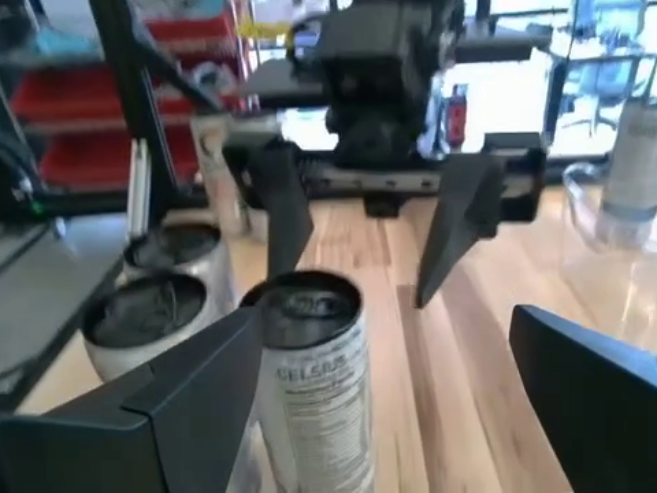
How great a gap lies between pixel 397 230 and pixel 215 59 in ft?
6.698

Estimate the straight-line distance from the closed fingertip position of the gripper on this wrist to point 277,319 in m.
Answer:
0.088

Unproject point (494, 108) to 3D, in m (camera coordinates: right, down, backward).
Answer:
(1.171, -0.967, -3.062)

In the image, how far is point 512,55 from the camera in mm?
1060

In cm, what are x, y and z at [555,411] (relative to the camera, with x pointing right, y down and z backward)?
(4.5, 3.3, -8.5)

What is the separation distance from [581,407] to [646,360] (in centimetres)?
1.4

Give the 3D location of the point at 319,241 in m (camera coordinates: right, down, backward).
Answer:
(-0.010, -0.006, -0.558)

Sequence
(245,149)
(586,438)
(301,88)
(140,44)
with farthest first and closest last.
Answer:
(301,88), (140,44), (245,149), (586,438)

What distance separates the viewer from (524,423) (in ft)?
1.001

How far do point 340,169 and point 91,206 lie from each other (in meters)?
0.563

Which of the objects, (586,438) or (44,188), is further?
(44,188)

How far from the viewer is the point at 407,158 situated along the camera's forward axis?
246mm

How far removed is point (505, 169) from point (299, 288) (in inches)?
4.64

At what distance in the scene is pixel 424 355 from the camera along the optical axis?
1.222ft

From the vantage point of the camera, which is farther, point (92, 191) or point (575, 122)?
point (575, 122)

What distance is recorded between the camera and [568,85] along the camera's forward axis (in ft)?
9.463

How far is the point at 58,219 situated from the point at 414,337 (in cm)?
59.5

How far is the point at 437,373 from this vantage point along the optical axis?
0.354 meters

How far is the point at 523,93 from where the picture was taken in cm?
299.1

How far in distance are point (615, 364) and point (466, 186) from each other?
0.150m

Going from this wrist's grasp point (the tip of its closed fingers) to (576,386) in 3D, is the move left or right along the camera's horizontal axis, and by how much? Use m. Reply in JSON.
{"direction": "right", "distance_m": 0.029}

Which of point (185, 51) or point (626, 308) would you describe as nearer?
point (626, 308)

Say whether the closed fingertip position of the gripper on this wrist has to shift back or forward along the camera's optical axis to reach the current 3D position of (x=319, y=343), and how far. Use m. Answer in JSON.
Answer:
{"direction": "forward", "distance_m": 0.067}

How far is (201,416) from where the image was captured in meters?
0.074

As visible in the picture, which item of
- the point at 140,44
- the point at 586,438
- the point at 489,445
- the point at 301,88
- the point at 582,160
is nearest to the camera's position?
the point at 586,438

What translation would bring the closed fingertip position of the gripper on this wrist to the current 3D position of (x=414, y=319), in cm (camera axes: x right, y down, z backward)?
(6.5, 5.0, -30.6)

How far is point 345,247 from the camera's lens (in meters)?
0.539
